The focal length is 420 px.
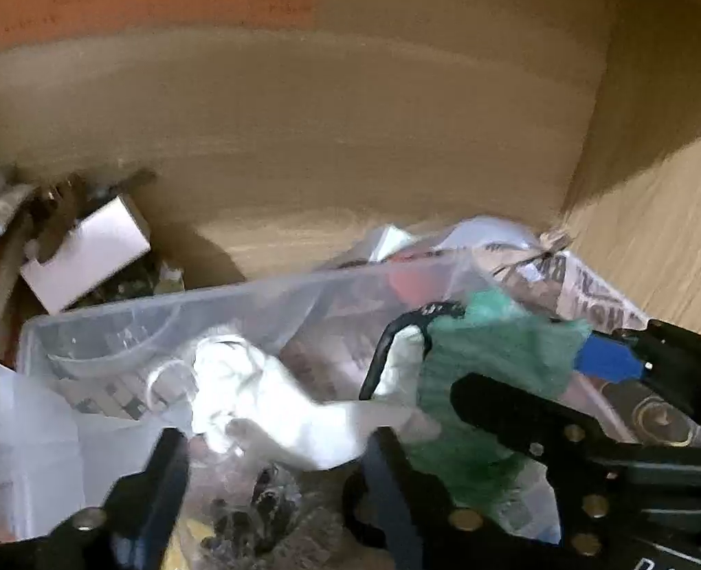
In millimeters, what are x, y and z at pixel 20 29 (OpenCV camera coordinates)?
(-179, -160, 156)

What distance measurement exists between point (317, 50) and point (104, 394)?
25.3 centimetres

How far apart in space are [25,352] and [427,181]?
1.046 feet

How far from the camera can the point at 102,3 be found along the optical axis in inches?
6.85

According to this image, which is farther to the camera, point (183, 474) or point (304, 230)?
point (304, 230)

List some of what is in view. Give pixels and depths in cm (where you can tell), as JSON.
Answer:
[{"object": "white cloth", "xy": [273, 397], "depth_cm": 15.3}, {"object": "clear plastic bin", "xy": [142, 307]}, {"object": "green cloth", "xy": [486, 362], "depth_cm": 17.1}, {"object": "small white box", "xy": [87, 245], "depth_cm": 19.0}]

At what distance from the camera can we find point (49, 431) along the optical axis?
143 mm

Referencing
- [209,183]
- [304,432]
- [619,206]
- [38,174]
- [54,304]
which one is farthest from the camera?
[619,206]

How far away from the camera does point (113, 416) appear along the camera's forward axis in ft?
0.644

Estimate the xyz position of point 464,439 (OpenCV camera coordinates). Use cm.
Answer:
(4.7, 5.9, 15.4)

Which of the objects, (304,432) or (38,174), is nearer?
(304,432)

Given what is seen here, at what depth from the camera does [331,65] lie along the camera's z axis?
0.859 feet

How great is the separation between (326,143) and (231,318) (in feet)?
0.494

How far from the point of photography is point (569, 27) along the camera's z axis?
30.4cm

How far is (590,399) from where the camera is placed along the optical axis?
0.620 ft

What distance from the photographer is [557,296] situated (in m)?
0.415

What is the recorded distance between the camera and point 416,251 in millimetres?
394

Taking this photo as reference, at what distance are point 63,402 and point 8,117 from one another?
18.1cm
